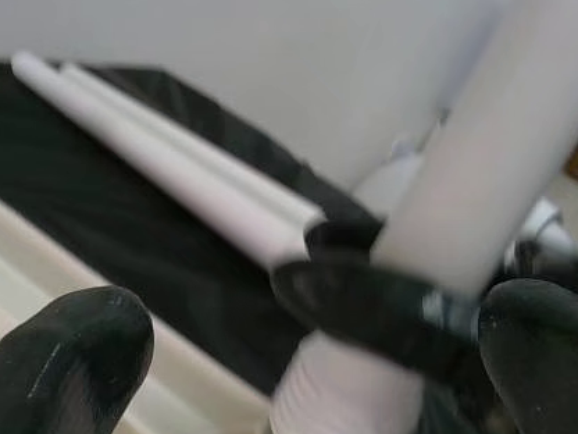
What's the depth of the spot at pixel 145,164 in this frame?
Estimated at 18.8 inches.

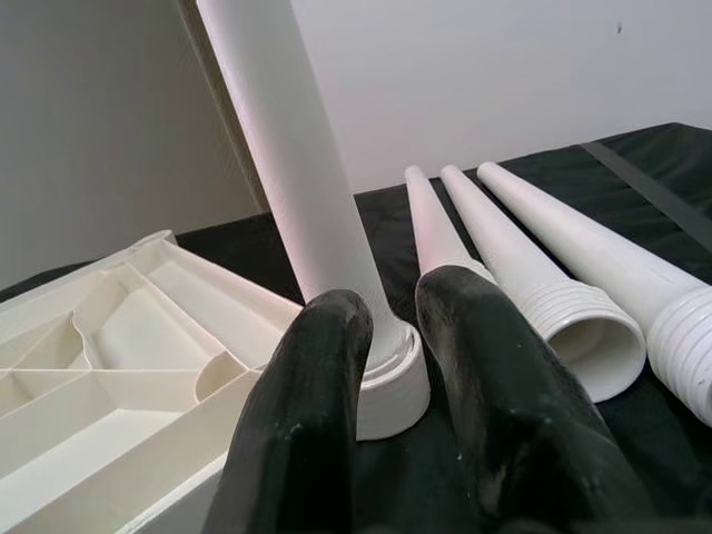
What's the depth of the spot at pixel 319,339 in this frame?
Estimated at 2.8 inches.

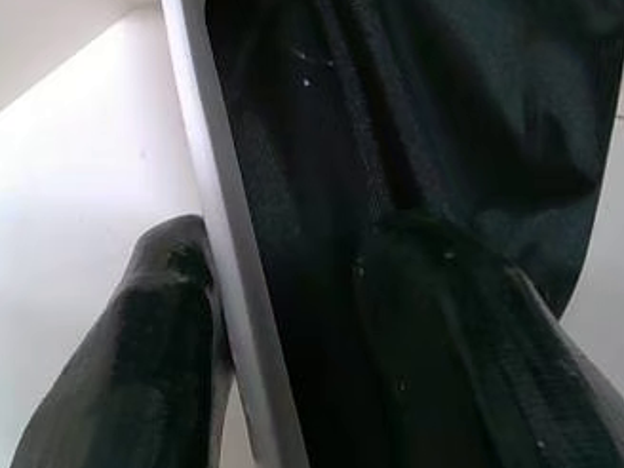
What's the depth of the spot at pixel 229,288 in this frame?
Estimated at 3.4 inches.

